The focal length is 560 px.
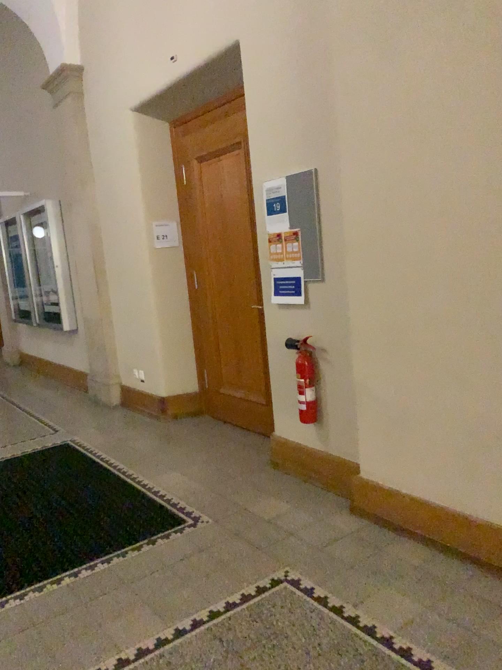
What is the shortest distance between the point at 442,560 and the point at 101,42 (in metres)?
4.75

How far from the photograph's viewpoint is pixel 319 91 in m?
2.88

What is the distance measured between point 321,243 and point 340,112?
70 cm

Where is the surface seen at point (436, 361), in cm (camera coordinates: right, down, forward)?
(81, 15, 242)

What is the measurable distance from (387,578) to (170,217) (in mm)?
3433

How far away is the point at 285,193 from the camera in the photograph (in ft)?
10.5

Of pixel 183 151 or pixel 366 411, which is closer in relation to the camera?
pixel 366 411

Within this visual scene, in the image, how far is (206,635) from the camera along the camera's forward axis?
2080 millimetres

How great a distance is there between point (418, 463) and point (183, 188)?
319 centimetres

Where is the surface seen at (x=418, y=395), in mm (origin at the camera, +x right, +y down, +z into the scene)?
(765, 306, 2527)

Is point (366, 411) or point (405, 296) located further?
point (366, 411)

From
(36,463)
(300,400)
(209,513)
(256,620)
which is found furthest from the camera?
(36,463)

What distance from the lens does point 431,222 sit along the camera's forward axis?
91.6 inches

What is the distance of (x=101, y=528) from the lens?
300 centimetres

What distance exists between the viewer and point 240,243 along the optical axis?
4188 millimetres

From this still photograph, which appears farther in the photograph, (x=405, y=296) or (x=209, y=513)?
(x=209, y=513)

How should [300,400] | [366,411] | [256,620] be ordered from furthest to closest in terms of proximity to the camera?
1. [300,400]
2. [366,411]
3. [256,620]

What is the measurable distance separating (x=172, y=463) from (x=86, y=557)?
122 cm

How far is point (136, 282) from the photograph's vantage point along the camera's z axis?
496 centimetres

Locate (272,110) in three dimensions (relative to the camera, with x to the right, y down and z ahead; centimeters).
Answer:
(13, -125, 321)

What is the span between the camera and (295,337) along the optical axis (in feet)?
10.8

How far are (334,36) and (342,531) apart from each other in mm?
2393

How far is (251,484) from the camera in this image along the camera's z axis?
3.43 metres
